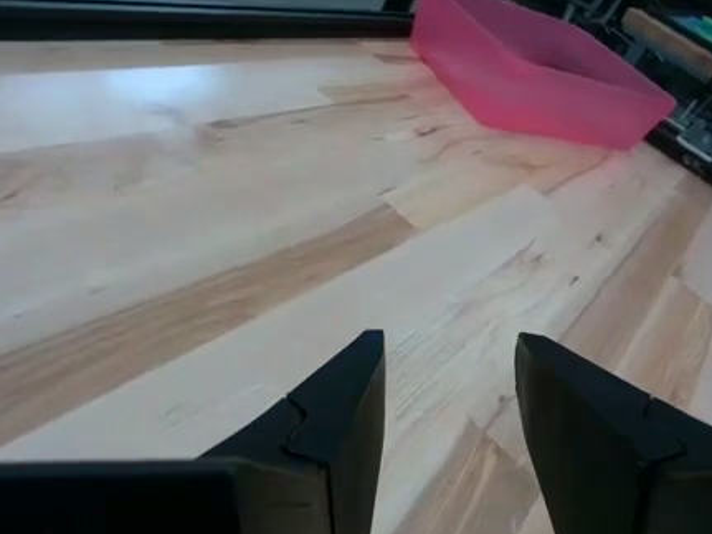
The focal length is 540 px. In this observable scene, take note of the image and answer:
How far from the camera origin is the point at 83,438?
0.564 ft

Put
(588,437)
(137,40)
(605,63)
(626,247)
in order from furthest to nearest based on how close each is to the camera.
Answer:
(605,63), (626,247), (137,40), (588,437)

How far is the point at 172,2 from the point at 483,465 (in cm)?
36.6

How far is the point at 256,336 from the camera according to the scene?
22.3 cm

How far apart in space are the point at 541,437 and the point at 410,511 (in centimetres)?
11.7

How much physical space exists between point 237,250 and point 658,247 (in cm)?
34.7

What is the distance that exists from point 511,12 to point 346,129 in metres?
0.383

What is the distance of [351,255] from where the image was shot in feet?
0.918

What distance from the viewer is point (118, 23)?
353 millimetres

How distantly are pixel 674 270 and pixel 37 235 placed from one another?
41.8 cm

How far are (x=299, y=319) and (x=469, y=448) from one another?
0.294 feet

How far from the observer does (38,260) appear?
214mm

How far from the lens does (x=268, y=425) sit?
0.068 metres

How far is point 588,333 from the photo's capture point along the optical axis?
30.2cm

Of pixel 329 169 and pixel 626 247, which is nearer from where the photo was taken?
pixel 329 169

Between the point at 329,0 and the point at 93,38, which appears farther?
the point at 329,0

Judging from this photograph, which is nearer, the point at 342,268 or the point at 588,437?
the point at 588,437

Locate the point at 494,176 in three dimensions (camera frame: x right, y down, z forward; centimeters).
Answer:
(10.8, -7.0, 40.8)

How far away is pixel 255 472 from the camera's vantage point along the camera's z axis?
1.57 inches

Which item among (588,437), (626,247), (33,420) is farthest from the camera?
(626,247)

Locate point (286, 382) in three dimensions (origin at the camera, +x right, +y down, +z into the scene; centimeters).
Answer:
(-2.6, 4.5, 21.0)

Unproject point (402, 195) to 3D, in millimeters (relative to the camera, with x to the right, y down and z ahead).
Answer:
(30, -45, 340)

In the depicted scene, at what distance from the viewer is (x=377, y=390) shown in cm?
8.8
